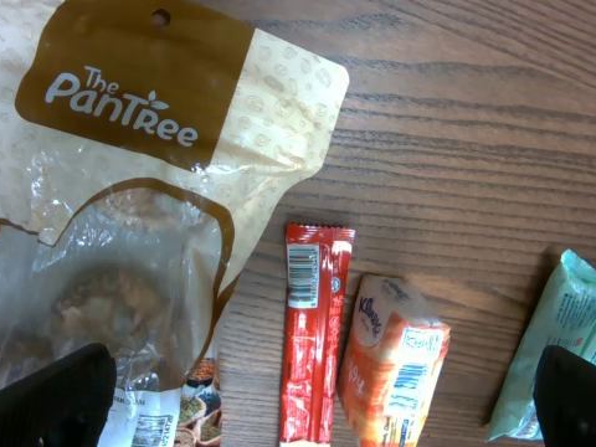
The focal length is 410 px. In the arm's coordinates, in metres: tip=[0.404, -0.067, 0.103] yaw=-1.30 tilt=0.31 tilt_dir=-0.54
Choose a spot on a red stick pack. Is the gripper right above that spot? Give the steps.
Red stick pack: at (317, 243)
Spot straight below the gripper: (267, 240)
Error right in the picture ≈ 0.023 m
Error up in the picture ≈ -0.001 m
Picture right, in the arm's axes = (cos(yaw), sin(yaw)) = (cos(-1.30), sin(-1.30)) = (0.267, -0.964)
Picture up, in the arm's axes = (-sin(yaw), cos(yaw)) = (0.964, 0.267)
Move = error right × picture right + error up × picture up = 0.023 × (0.267, -0.964) + (-0.001) × (0.964, 0.267) = (0.005, -0.022) m
New position = tip + move = (0.404, -0.067) + (0.005, -0.022) = (0.409, -0.089) m
Length of the move = √(0.005² + (-0.022)²) = 0.023 m
Lined up (within 0.02 m)? 0.023 ≥ 0.02, so no
